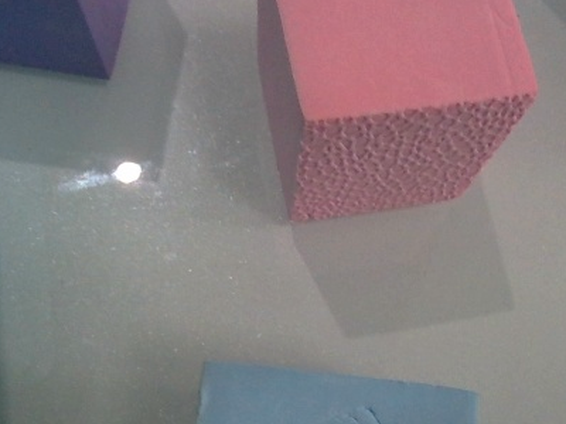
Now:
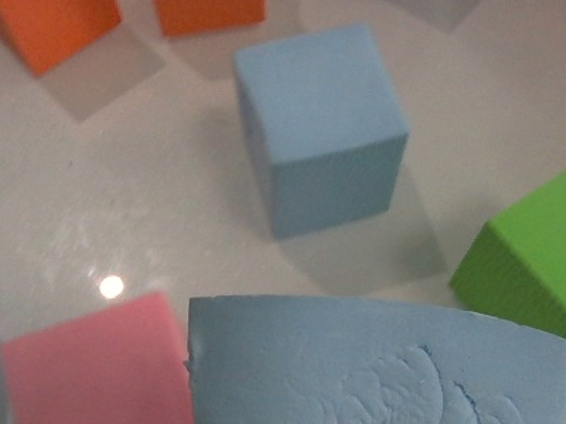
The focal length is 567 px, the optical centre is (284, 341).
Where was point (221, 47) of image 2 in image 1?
out of view
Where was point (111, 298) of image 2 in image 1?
out of view
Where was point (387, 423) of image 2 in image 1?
moved
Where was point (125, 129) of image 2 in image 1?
out of view
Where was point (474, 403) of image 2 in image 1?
moved
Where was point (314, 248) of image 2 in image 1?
out of view
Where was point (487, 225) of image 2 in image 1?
out of view
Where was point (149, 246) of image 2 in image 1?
out of view
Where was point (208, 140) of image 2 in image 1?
out of view
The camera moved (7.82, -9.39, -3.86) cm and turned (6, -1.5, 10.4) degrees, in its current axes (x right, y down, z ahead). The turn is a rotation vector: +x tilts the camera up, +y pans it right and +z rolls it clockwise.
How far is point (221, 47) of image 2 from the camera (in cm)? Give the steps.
In image 1: out of view, so can't triangulate
Estimated depth ~ 31.7 cm
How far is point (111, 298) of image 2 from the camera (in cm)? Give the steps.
In image 1: out of view, so can't triangulate
Estimated depth ~ 26.8 cm
